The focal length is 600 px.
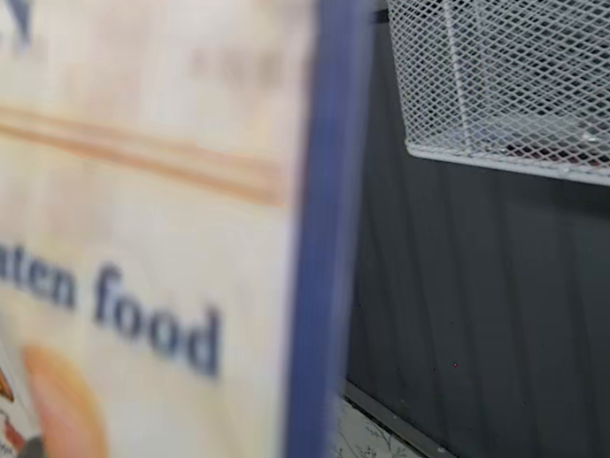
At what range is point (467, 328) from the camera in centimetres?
67.1

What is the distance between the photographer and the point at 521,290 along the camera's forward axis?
60.3cm

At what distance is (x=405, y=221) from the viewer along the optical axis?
69.3cm

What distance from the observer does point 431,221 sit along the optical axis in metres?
0.659

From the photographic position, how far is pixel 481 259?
2.058 ft

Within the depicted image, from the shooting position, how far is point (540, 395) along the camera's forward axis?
62.8 cm

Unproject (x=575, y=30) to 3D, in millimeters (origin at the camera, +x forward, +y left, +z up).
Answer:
(350, -136, 100)

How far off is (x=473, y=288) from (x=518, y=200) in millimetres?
109

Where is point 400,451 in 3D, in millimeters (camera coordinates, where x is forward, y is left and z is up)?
(725, -88, -214)

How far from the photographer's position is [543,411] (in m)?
0.632

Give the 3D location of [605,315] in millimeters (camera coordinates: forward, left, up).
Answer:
(547, -216, -55)

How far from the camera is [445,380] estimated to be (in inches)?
28.56

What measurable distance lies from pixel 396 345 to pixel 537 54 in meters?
0.461

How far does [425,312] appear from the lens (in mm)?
715
